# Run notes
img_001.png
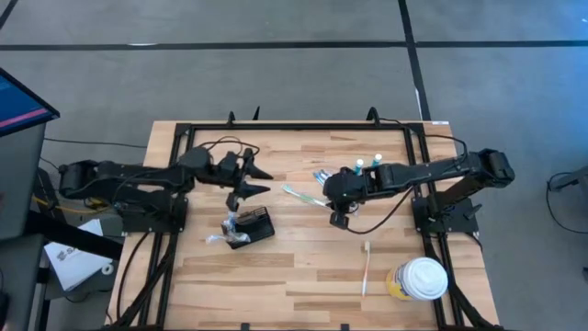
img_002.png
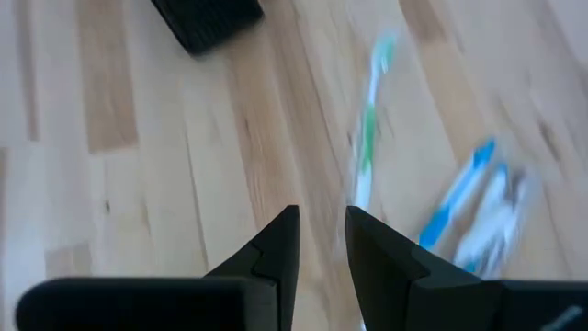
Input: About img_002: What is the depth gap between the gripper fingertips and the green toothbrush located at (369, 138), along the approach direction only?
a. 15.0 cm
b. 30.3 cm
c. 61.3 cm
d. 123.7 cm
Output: a. 15.0 cm
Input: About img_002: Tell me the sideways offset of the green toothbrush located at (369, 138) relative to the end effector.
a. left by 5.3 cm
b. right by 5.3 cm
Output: b. right by 5.3 cm
